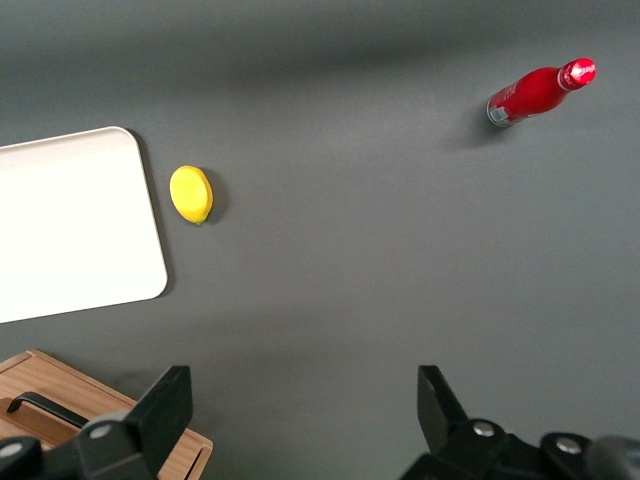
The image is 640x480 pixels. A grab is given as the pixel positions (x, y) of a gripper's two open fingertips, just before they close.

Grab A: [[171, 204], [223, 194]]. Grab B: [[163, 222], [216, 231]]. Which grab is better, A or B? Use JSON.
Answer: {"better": "A", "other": "slips"}

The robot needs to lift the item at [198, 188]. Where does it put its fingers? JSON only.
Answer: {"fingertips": [[167, 183], [219, 207]]}

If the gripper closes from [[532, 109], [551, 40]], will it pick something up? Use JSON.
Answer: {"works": false, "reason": "slips"}

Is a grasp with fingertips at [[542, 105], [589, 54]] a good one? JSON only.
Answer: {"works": true}

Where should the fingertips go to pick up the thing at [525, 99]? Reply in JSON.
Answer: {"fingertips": [[551, 113], [569, 43]]}

